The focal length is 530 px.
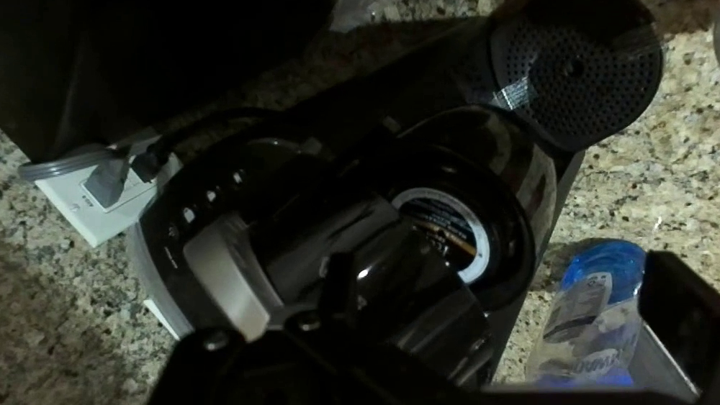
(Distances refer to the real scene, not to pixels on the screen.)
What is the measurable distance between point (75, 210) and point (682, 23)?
1.599 ft

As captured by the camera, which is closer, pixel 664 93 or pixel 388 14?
pixel 664 93

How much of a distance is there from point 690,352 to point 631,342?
303mm

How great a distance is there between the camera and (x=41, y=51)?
0.954 ft

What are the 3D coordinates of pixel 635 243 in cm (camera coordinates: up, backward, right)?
(-3.9, -48.3, 26.2)

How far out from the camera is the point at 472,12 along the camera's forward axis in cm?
45.8

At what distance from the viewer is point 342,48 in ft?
1.83

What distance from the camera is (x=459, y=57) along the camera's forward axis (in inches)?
16.45

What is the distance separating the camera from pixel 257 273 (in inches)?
7.09

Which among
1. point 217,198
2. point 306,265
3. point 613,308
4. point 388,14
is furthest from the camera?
point 388,14

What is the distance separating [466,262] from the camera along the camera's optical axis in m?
0.23

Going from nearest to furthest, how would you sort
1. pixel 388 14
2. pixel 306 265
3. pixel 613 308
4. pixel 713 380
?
pixel 713 380
pixel 306 265
pixel 613 308
pixel 388 14

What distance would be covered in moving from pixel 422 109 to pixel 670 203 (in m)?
0.28

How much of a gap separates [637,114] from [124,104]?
0.37 metres

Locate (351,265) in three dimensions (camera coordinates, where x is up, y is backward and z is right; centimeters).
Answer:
(-1.7, -14.5, -0.2)

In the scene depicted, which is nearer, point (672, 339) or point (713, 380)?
point (713, 380)

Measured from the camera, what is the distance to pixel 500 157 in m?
0.26

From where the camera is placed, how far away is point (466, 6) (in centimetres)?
45.7

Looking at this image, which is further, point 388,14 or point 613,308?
point 388,14

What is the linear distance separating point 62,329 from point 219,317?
19.1cm

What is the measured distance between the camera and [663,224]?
0.46 m

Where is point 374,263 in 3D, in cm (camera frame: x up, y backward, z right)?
(-2.2, -19.0, 0.6)

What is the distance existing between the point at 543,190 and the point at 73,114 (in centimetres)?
27.1
